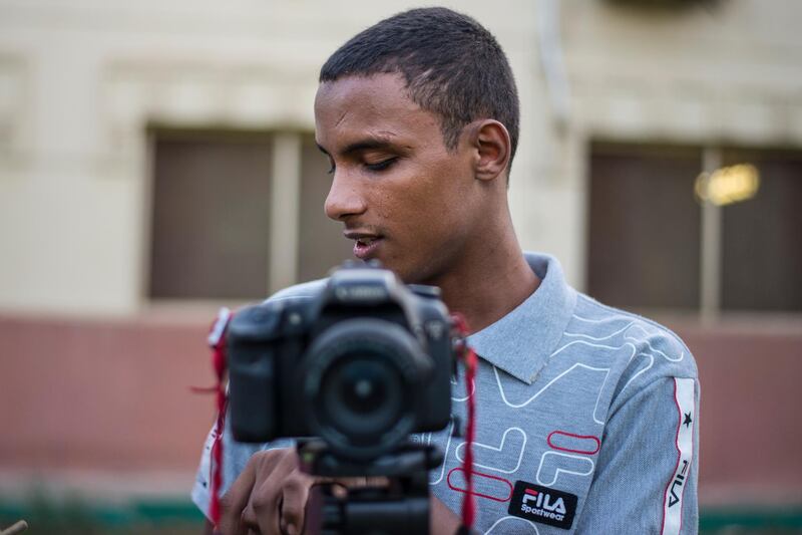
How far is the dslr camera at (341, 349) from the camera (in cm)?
104.2
